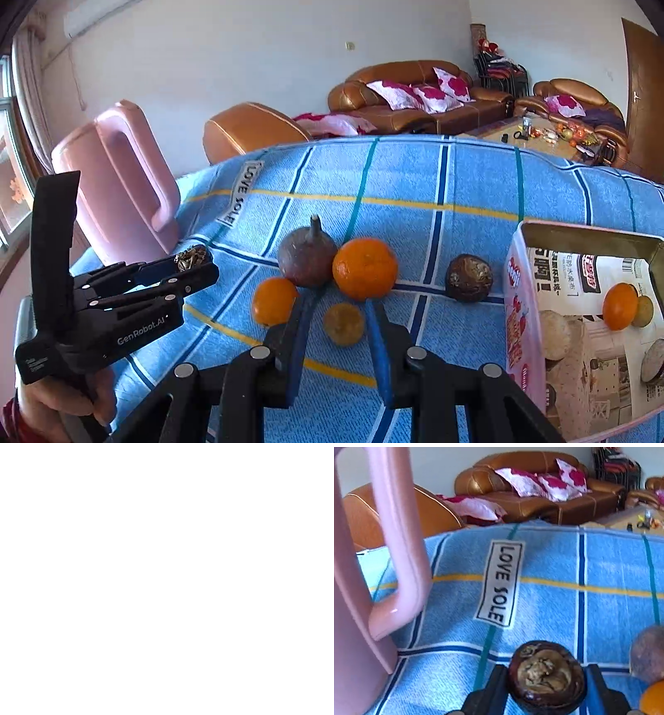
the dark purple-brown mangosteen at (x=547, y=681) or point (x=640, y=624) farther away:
Point (x=640, y=624).
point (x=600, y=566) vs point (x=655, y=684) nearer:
Point (x=655, y=684).
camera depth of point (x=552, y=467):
265.6cm.
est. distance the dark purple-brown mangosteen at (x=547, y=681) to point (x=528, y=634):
10.4cm.
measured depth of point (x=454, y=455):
214.4cm.
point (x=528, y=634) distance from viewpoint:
20.0cm.
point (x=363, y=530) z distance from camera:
94.7cm.
